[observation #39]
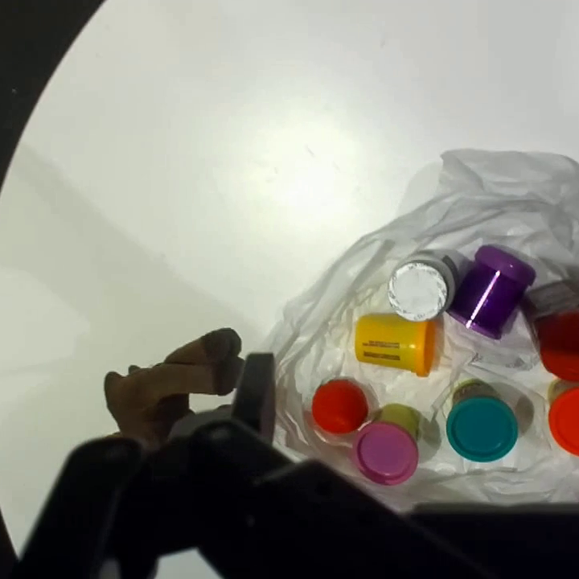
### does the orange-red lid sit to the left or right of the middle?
right

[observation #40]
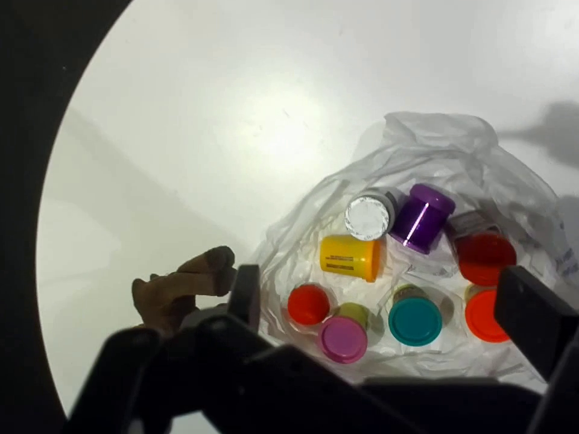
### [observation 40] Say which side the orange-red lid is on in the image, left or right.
right

